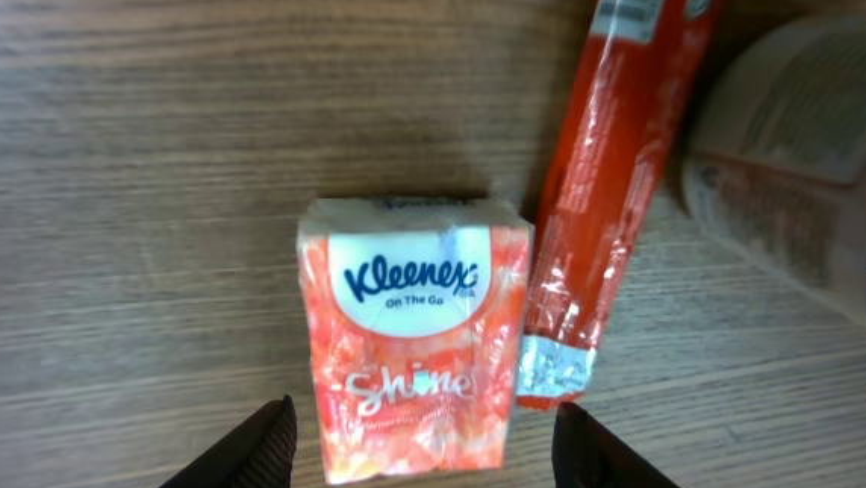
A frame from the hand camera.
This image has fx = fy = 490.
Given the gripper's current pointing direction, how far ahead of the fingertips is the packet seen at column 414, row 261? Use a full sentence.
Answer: The fingertips would draw level with the packet seen at column 414, row 261 after a forward move of 2.1 cm.
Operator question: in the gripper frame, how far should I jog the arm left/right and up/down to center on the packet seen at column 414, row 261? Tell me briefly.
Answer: Shift 0.2 cm to the left and 2.5 cm up.
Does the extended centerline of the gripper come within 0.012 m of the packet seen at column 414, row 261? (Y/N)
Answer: N
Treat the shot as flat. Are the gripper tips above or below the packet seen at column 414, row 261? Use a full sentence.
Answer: In the shot, the gripper tips are below the packet seen at column 414, row 261.
